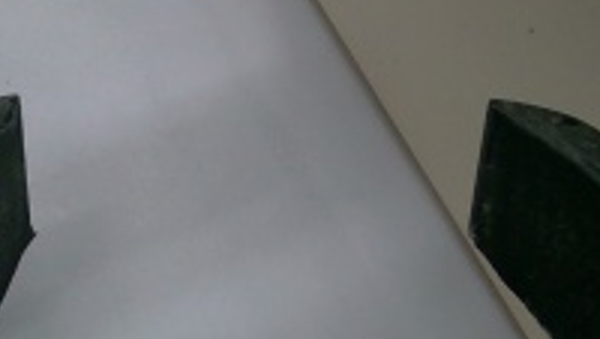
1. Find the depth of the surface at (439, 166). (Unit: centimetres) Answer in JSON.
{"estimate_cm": 16}
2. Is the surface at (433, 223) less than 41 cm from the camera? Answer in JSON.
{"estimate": true}
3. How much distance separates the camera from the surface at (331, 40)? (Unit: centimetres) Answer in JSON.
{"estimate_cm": 17}
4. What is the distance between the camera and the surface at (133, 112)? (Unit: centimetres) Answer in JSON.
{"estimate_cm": 15}
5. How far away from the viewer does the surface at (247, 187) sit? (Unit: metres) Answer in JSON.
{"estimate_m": 0.15}
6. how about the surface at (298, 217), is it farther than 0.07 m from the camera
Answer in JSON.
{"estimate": true}
